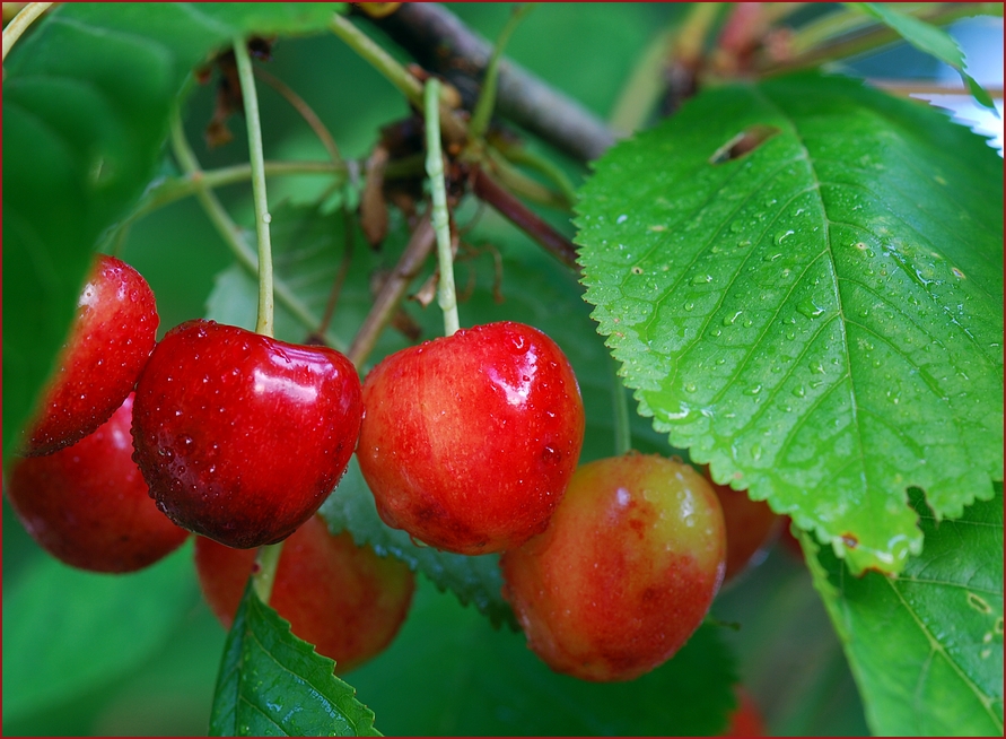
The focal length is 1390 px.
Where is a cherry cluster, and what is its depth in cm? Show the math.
Location: (414, 459)
Opposite edges: (36, 414), (748, 561)
Span in the image = sqrt((748 - 36)^2 + (561 - 414)^2) = 727 px
True span ≈ 7.3 cm
Distance = focal length * true span / span in the image = 1390 * 7.3 / 727 = 14.0 cm
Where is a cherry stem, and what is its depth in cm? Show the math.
Location: (256, 187)
Opposite edges: (243, 40), (270, 336)
Span in the image = sqrt((270 - 243)^2 + (336 - 40)^2) = 297 px
True span ≈ 3.1 cm
Distance = focal length * true span / span in the image = 1390 * 3.1 / 297 = 14.5 cm
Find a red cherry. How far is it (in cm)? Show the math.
Location: (472, 437)
Opposite edges: (395, 528), (553, 342)
Span in the image = sqrt((553 - 395)^2 + (528 - 342)^2) = 244 px
True span ≈ 2.4 cm
Distance = focal length * true span / span in the image = 1390 * 2.4 / 244 = 13.7 cm
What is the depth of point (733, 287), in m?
0.145
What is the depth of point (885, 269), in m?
0.143
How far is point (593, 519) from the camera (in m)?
0.150
